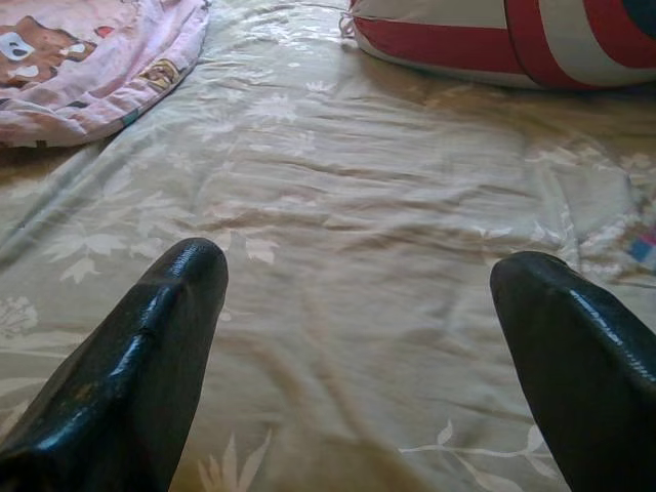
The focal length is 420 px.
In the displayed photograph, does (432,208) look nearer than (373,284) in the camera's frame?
No

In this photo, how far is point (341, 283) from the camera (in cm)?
39.3

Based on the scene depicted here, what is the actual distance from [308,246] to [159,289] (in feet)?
1.152

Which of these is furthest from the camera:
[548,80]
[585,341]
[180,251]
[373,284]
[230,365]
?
[548,80]

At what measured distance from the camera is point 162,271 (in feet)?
0.271

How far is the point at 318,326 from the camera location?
35.6cm

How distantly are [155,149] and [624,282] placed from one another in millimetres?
561

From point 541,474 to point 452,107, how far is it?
0.549 m

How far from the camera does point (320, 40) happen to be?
83.0 cm

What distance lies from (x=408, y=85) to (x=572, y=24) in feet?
0.837

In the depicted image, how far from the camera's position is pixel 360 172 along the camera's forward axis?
1.720 ft

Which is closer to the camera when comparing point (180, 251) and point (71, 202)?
point (180, 251)

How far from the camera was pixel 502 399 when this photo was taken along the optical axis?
0.323m

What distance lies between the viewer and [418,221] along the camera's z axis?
0.464 m

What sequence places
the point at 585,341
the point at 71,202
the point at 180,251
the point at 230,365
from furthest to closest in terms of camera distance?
1. the point at 71,202
2. the point at 230,365
3. the point at 180,251
4. the point at 585,341

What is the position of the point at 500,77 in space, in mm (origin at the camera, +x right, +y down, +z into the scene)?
(295, -285, 698)

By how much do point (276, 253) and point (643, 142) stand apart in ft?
1.967

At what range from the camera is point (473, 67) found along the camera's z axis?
27.20 inches

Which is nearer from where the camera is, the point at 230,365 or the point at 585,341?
the point at 585,341

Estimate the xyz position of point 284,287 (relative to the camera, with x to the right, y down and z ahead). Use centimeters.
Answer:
(-4.1, 4.0, 38.5)

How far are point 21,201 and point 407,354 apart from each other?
1.398ft

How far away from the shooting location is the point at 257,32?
834 millimetres

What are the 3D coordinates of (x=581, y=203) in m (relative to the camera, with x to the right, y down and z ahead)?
(0.317, -0.051, 0.510)
